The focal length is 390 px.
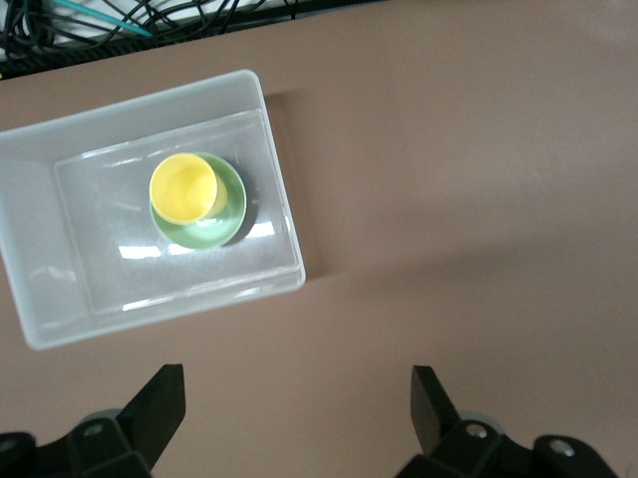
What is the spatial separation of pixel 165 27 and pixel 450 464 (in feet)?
1.981

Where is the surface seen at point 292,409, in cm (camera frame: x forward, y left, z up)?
(52.3, 4.0, -22.6)

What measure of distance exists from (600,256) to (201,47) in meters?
0.599

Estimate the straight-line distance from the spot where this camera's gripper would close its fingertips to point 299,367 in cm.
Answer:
37.3

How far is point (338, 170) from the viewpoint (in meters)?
0.511

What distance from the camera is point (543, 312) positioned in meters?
0.515

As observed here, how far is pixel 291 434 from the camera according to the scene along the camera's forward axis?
524 millimetres

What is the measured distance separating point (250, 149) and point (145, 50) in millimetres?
209

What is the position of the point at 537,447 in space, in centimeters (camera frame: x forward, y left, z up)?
(9.7, -5.5, -5.2)

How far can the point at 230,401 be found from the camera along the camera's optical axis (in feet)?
1.719

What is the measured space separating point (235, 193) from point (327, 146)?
136 mm

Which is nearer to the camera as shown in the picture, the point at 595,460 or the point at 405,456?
the point at 595,460

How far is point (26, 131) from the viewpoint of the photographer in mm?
421

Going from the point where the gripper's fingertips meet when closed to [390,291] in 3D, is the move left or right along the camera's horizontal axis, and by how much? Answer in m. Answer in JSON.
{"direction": "right", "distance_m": 0.101}

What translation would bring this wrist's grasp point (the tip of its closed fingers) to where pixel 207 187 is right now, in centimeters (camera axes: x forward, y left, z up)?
(28.2, 12.2, 12.7)

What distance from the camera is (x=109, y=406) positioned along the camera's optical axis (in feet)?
1.727

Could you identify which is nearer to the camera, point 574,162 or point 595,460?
point 595,460

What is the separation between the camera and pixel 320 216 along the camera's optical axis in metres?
0.514

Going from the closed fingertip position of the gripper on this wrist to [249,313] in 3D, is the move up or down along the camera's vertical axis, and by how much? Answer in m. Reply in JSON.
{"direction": "down", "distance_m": 0.032}

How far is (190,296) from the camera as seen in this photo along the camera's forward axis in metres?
0.523

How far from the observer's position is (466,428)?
105 millimetres

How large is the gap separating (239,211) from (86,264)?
23.6 cm

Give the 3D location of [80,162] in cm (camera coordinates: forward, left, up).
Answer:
(51.4, 32.5, 10.8)

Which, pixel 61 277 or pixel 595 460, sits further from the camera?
pixel 61 277

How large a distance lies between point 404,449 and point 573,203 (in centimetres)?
40.2
